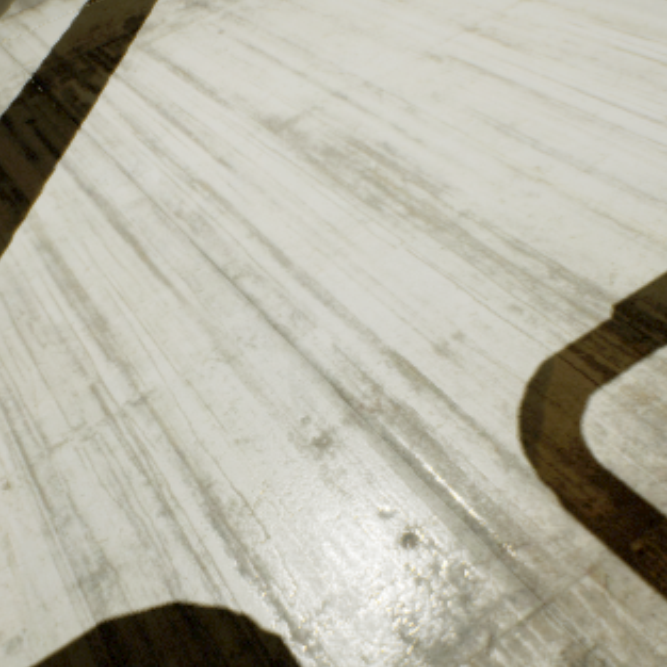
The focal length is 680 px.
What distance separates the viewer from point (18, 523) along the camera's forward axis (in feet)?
6.90

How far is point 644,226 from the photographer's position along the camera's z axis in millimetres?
2778

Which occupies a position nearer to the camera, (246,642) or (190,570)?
(246,642)

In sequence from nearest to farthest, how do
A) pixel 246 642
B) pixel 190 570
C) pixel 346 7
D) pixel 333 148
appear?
pixel 246 642
pixel 190 570
pixel 333 148
pixel 346 7

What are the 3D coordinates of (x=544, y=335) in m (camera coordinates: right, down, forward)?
(0.70, 0.02, 2.45)

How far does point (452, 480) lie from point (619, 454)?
0.48 metres

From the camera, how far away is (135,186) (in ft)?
11.2

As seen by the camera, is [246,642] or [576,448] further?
[576,448]

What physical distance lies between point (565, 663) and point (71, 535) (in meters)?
1.45

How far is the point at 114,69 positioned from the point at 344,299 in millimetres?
2738

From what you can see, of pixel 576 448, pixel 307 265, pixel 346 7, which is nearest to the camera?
pixel 576 448

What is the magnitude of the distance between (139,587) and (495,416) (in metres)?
1.22

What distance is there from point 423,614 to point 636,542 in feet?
1.97

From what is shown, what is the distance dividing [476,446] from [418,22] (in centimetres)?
295

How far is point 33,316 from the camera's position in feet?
9.22

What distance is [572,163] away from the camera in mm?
3102

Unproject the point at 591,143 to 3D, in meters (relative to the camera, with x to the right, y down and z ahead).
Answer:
(1.07, -0.79, 3.18)

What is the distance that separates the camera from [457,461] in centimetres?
214

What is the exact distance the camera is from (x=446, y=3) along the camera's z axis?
4320mm

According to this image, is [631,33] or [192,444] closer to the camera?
[192,444]

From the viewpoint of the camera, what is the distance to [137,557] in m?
1.99

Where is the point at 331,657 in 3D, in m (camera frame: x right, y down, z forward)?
(-0.01, 0.85, 1.75)

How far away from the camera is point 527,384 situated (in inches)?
91.1
